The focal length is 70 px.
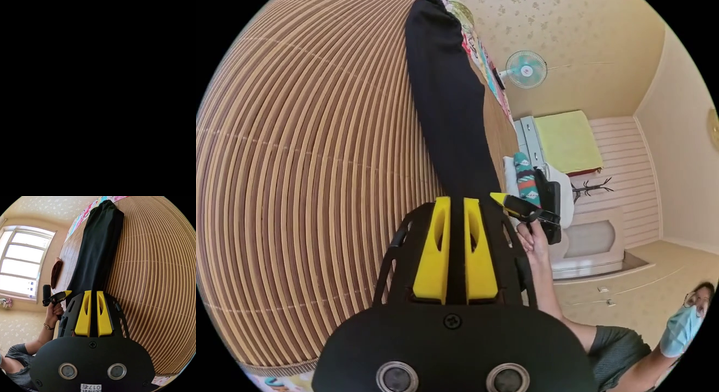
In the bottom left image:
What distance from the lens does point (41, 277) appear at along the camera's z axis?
120.2 cm

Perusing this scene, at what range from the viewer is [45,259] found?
112.9 cm

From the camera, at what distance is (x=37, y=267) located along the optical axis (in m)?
1.14

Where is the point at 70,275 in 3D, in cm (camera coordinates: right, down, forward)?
(-20.4, -13.9, 46.3)

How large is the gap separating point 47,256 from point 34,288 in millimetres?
837

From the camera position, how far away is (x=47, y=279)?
131.1cm

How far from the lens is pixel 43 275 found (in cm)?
122.0

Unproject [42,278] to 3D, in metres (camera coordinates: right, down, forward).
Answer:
(-1.297, -0.366, 1.234)

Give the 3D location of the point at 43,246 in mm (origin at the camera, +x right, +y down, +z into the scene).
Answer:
(-1348, -1220, 1071)

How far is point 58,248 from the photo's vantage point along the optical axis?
3.934ft

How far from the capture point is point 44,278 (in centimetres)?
125.2

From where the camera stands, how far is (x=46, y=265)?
1.19 metres

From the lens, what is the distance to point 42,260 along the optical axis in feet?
3.72
